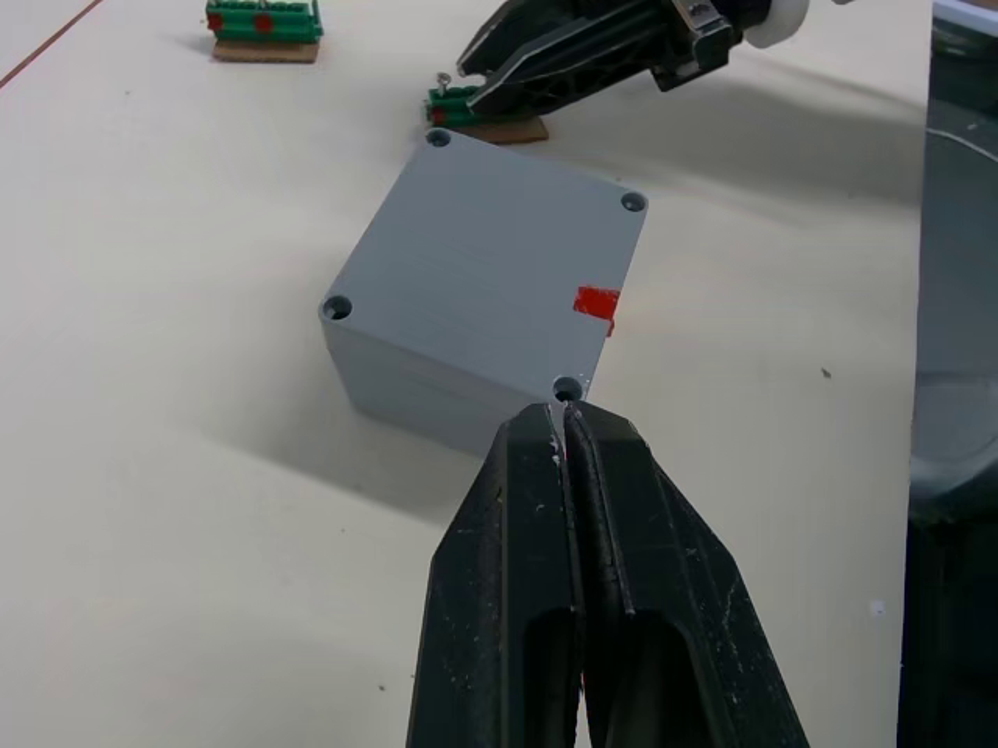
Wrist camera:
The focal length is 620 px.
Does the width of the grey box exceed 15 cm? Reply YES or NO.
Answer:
NO
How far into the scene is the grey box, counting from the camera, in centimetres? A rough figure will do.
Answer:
about 15 cm
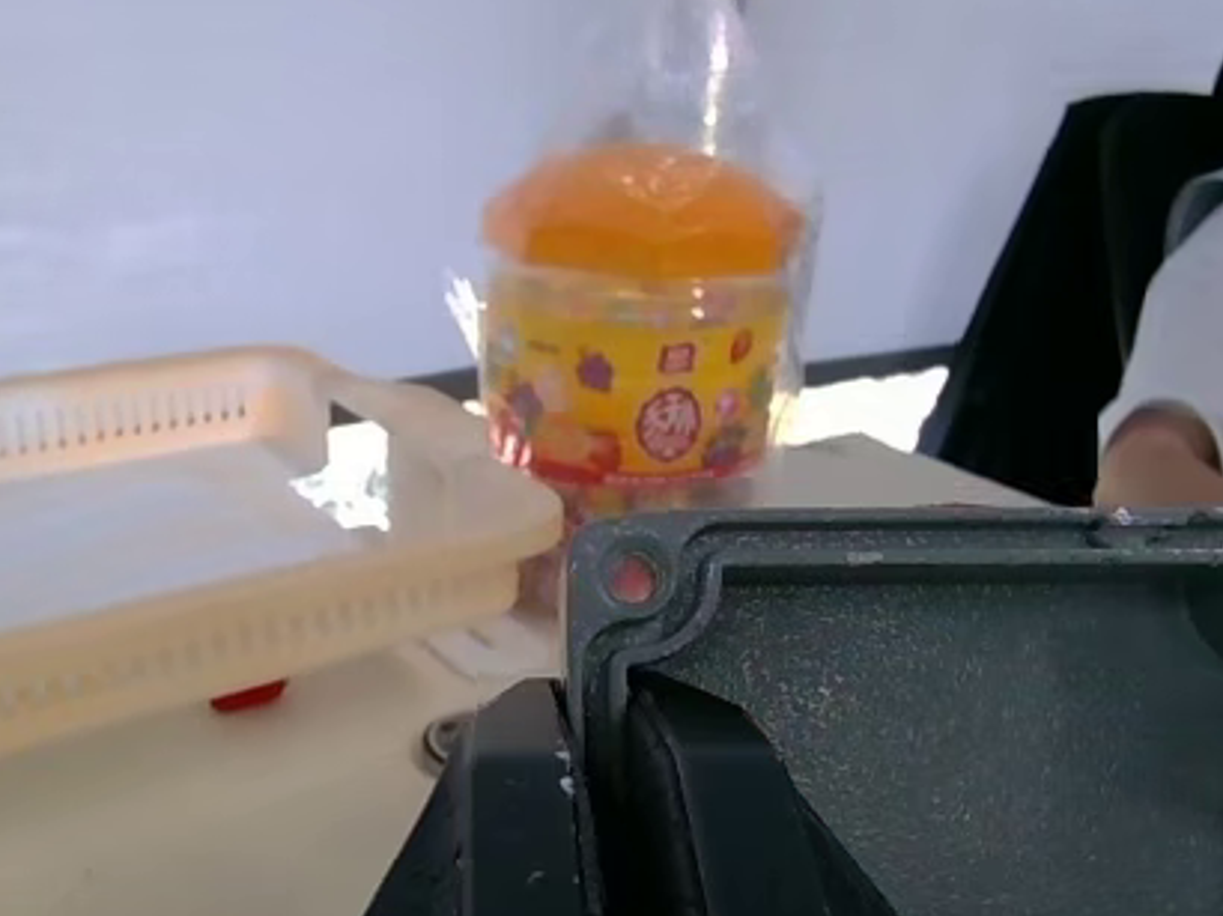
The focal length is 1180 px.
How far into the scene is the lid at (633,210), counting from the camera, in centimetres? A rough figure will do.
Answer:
about 51 cm
